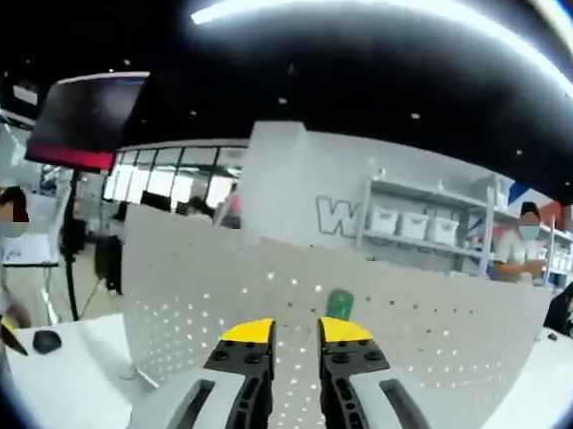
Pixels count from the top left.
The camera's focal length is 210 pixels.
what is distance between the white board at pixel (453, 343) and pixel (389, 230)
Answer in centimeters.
193.3 centimeters
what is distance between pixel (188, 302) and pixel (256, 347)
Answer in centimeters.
22.1 centimeters
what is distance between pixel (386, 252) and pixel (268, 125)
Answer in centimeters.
235.9 centimeters
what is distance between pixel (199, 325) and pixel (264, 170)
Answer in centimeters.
269.0 centimeters
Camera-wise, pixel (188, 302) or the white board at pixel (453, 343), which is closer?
the white board at pixel (453, 343)
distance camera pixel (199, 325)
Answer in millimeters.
239 millimeters
